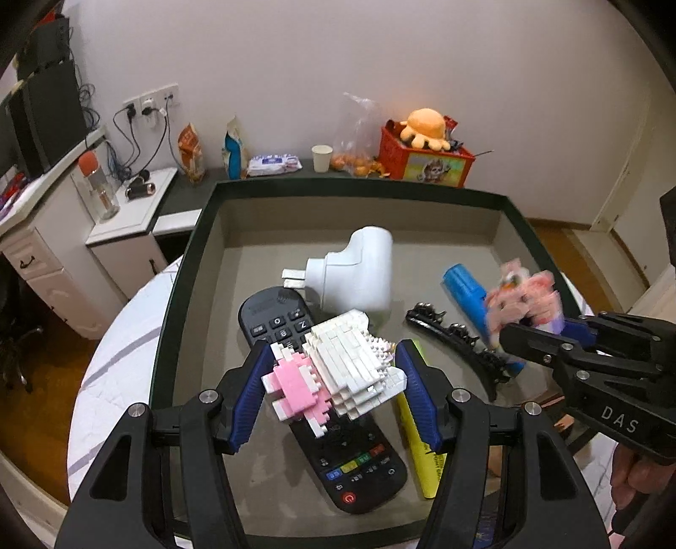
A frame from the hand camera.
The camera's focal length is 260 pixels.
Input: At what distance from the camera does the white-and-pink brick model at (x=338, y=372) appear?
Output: Approximately 9.0 centimetres.
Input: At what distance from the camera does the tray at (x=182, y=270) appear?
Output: Approximately 13.5 centimetres.
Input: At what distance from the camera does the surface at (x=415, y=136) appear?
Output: Approximately 78.7 centimetres.
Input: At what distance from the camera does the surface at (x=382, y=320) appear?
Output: Approximately 14.8 centimetres.
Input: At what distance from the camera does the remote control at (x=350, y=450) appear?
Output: Approximately 11.7 centimetres.
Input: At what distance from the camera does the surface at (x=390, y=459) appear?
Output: Approximately 11.5 centimetres.
